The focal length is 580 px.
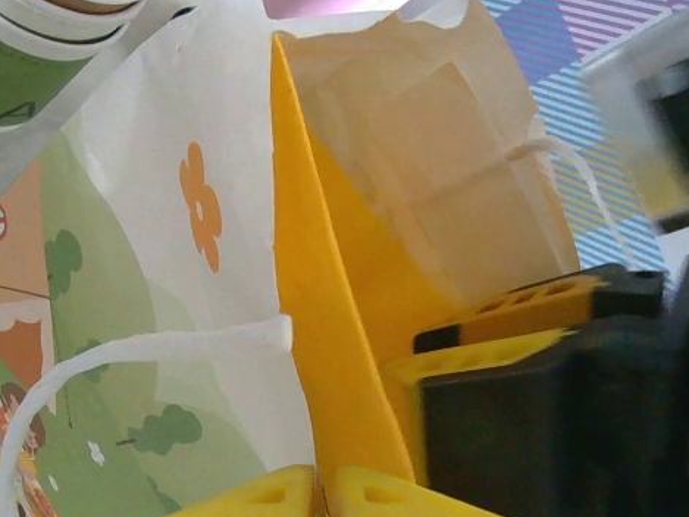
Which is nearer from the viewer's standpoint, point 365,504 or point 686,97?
point 365,504

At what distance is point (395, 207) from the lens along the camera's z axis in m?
0.21

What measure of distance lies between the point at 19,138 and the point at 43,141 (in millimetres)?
13

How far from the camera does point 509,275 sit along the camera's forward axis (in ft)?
0.67

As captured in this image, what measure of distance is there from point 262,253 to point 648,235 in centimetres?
61.0

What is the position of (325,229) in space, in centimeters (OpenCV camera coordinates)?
(-0.3, -0.5, 9.4)

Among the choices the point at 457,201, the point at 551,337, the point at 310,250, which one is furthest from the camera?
the point at 457,201

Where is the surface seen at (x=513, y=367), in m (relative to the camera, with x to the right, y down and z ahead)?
(0.037, 0.024, 0.129)

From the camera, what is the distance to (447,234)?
208 millimetres

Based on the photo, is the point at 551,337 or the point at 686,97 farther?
the point at 551,337

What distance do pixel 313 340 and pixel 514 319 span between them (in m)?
0.10

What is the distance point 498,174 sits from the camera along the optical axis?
0.20 meters

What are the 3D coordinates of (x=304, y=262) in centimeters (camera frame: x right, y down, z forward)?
(-0.7, 0.1, 9.6)

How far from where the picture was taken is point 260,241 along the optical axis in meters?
0.10

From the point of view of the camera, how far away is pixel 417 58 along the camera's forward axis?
0.580 feet

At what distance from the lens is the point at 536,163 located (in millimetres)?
190

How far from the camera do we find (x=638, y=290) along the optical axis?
0.16 m

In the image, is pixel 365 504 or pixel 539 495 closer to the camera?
pixel 365 504

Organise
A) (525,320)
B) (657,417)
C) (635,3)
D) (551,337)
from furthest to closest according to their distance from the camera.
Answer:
(635,3), (525,320), (551,337), (657,417)

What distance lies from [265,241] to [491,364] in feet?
0.22

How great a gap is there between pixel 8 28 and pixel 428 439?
23.6 cm

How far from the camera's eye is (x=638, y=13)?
1.915 ft

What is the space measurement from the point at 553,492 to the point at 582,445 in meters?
0.01
